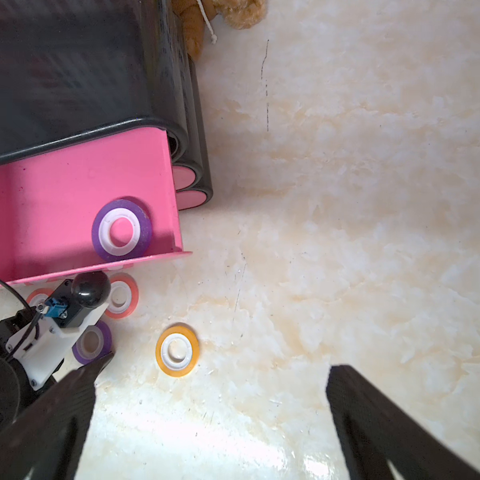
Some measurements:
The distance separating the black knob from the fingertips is 16 cm.
